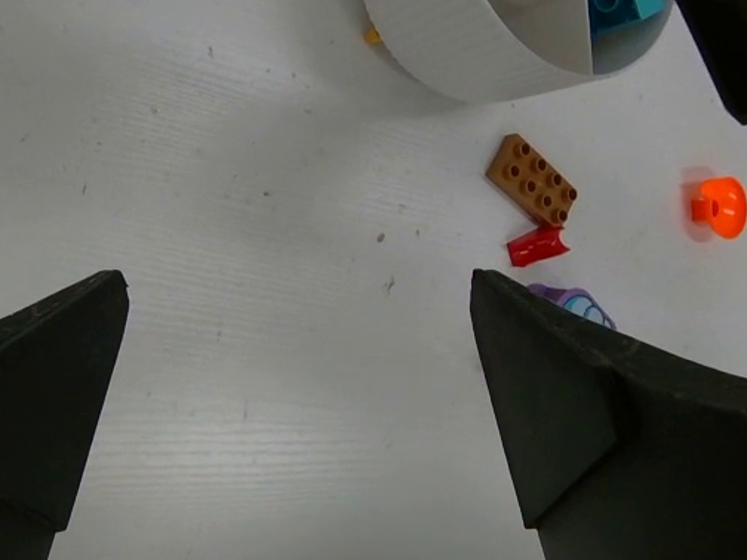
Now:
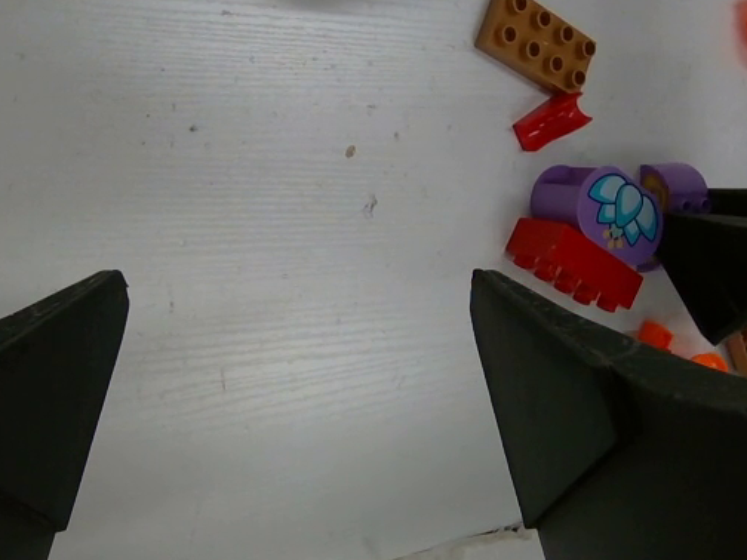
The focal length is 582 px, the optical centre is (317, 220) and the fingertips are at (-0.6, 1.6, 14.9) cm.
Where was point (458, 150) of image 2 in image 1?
[463, 254]
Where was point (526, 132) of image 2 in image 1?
[517, 250]
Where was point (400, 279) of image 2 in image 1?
[404, 352]
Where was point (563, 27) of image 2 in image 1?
[554, 174]
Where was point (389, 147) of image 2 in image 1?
[410, 241]
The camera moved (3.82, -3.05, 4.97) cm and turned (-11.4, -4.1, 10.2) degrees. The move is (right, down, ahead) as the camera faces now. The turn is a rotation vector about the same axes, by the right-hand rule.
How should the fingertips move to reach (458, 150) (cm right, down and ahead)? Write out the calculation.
Match in image 1: (463, 254)
Lens distortion: small
Without the rotation = (463, 254) rotated by (11.4, 4.1, -10.2) degrees = (504, 106)
Parallax in x = 504 - 458 = 46 px
Pixels from centre = 504 - 317 = 187 px
Depth = (focal length * move right - pixels from centre * move ahead) / parallax = (582 * 3.82 - 187 * 4.97) / 46 = (2223.24 - 929.39) / 46 = 1293.85 / 46 = 28.1 cm
Right of the camera = (x - centre x) * depth / focal length = (458 - 317) * 28.1 / 582 = 6.8 cm
Down from the camera = (y - centre y) * depth / focal length = (150 - 220) * 28.1 / 582 = -3.4 cm
From the fingertips = (right, down, depth) - fingertips = (6.8, -3.4, 28.1) - (-0.6, 1.6, 14.9) = (7.4, -5.0, 13.2) cm
Between the fingers? no
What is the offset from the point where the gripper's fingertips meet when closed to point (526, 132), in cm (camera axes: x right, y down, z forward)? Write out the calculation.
Match in image 1: (517, 250)
Lens distortion: small
Without the rotation = (517, 250) rotated by (11.4, 4.1, -10.2) degrees = (560, 92)
Parallax in y = 92 - 132 = -40 px
Pixels from centre = 92 - 220 = -128 px
Depth = (focal length * move down - pixels from centre * move ahead) / parallax = (582 * (-3.05) - (-128) * 4.97) / (-40) = (-1775.1 - (-636.16)) / (-40) = -1138.94 / (-40) = 28.5 cm
Right of the camera = (x - centre x) * depth / focal length = (526 - 317) * 28.5 / 582 = 10.2 cm
Down from the camera = (y - centre y) * depth / focal length = (132 - 220) * 28.5 / 582 = -4.3 cm
From the fingertips = (right, down, depth) - fingertips = (10.2, -4.3, 28.5) - (-0.6, 1.6, 14.9) = (10.8, -5.9, 13.6) cm
Between the fingers? no
